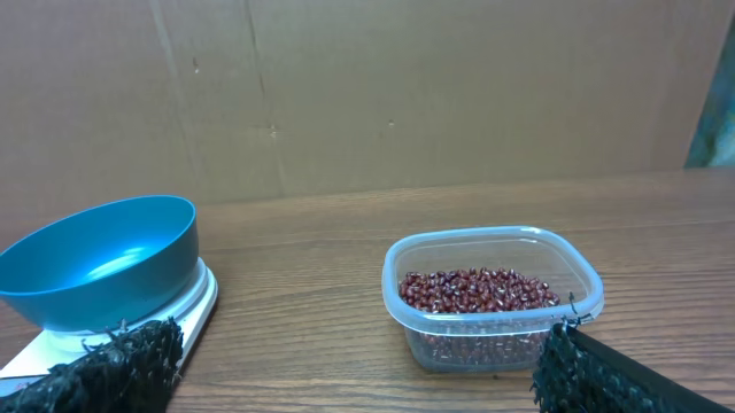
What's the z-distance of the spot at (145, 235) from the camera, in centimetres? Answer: about 42.1 centimetres
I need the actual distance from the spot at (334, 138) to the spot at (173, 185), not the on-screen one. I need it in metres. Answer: about 0.299 metres
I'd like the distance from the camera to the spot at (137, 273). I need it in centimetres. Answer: about 29.8 centimetres
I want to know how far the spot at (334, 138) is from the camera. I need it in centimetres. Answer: about 60.4 centimetres
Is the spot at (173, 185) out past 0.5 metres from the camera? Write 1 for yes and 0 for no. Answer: 1
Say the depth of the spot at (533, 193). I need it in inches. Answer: about 22.4 inches
